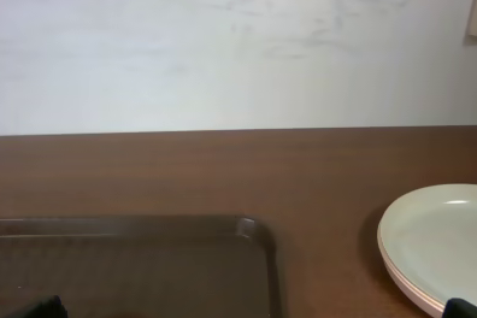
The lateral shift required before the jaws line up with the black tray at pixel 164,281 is 3.0 inches left.
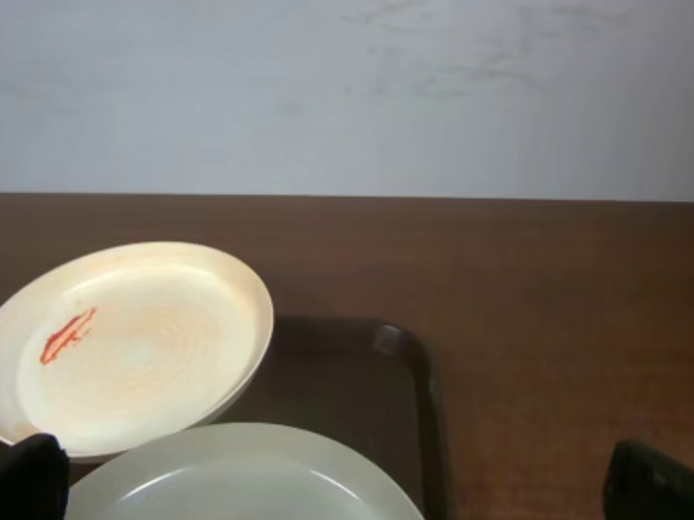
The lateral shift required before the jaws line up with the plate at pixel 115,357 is 5.6 inches left.
